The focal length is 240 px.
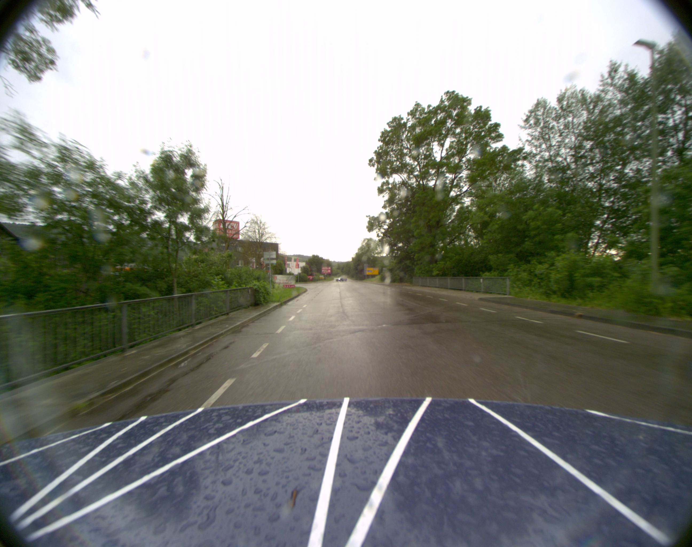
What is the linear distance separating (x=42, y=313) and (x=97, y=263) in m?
2.05

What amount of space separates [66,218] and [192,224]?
5082 mm

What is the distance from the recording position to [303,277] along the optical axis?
231 feet

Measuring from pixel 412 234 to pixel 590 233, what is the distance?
51.5 ft

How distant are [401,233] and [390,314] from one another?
805 inches

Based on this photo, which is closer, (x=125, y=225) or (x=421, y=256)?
(x=125, y=225)

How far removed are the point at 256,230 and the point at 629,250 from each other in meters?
34.1

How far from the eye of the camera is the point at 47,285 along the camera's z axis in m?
8.05

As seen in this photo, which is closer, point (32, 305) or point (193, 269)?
point (32, 305)

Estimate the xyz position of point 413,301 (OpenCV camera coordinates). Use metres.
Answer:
(3.71, 1.44, 13.56)

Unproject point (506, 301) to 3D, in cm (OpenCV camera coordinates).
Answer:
(851, 136, 1297)

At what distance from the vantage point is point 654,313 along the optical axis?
694 centimetres

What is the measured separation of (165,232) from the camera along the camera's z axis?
12.0 meters

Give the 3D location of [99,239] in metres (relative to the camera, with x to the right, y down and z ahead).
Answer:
(-7.64, -1.13, 7.49)

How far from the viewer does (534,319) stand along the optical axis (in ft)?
26.3

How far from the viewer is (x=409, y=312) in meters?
10.2

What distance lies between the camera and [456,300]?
13.5 meters

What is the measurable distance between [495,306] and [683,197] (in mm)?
7644

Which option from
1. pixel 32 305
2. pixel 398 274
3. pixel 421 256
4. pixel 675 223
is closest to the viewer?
pixel 32 305

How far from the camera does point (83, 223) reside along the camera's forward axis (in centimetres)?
729

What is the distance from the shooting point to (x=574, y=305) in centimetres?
1020

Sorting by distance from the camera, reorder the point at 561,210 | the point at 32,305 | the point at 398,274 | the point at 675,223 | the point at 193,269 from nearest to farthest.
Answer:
1. the point at 32,305
2. the point at 675,223
3. the point at 193,269
4. the point at 561,210
5. the point at 398,274

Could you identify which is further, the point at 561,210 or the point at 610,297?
the point at 561,210
